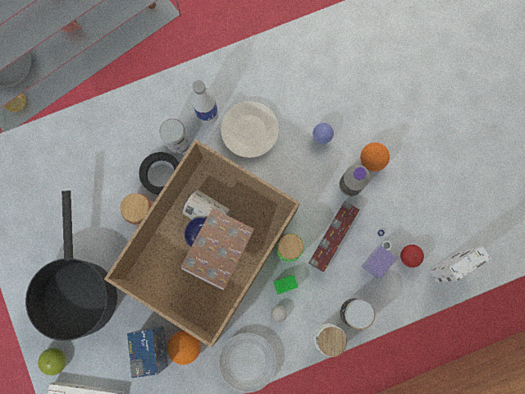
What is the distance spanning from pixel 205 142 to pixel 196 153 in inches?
4.65

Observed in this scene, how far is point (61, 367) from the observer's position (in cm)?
152.0

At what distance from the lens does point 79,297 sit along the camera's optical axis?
158.7 cm

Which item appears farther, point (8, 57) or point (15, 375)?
point (15, 375)

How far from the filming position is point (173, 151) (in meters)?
1.62

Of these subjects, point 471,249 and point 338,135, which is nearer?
point 471,249

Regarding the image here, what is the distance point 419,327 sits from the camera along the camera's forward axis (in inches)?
93.58

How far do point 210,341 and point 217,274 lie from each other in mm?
159

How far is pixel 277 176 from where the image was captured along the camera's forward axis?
163.8 centimetres

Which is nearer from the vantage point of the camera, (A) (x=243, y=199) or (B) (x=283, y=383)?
(A) (x=243, y=199)

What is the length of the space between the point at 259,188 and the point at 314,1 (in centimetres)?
132.5

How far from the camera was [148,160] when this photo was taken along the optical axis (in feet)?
5.32

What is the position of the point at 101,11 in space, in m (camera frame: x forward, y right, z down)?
(2.346, -0.625, -0.721)

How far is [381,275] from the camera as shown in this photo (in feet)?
4.99

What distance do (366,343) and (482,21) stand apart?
1.27m

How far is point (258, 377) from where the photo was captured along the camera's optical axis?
5.084ft

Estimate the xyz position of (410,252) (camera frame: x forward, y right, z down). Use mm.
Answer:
(1552, 380, 142)
